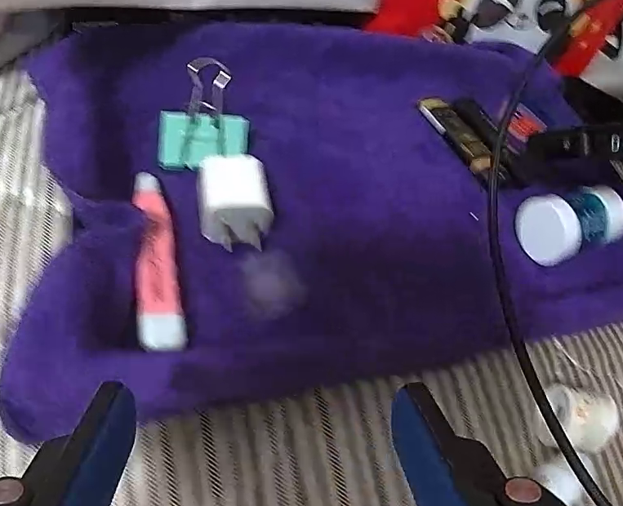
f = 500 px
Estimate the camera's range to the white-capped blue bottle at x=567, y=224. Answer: 24.3 cm
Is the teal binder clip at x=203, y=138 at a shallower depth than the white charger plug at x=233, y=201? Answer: no
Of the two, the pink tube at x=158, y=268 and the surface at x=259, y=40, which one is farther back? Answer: the surface at x=259, y=40
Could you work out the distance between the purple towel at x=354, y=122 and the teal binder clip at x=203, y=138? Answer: 10.0 cm
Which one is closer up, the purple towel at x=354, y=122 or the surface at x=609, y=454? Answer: the surface at x=609, y=454
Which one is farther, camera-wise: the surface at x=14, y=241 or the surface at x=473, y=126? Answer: the surface at x=473, y=126
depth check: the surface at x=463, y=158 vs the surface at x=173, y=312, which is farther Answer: the surface at x=463, y=158
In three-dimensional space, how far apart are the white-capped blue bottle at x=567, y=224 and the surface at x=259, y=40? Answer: 20.2 cm
